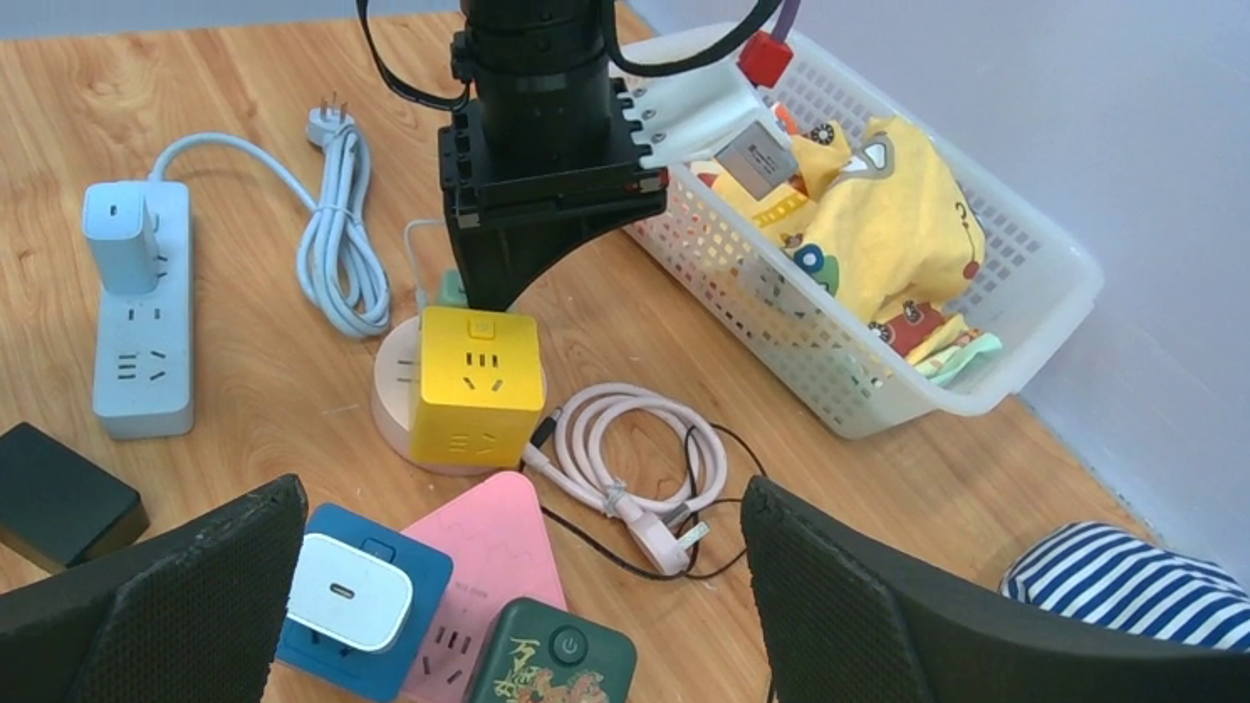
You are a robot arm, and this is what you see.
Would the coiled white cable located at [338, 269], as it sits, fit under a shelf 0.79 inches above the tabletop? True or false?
false
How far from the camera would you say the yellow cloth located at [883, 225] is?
I'd estimate 19.1 inches.
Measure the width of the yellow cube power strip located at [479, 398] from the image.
It's about 2.4 inches across.
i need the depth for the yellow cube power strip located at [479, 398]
13.4 inches, roughly.
